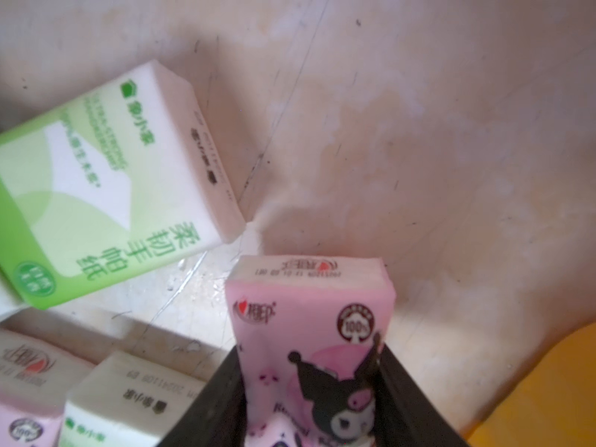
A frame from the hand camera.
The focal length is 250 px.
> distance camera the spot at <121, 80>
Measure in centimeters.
~6.9 cm.
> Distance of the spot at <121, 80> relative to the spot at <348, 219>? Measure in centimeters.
~8.4 cm.
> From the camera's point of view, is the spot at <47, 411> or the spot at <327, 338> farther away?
The spot at <47, 411>.
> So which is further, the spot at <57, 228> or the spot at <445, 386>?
The spot at <445, 386>.
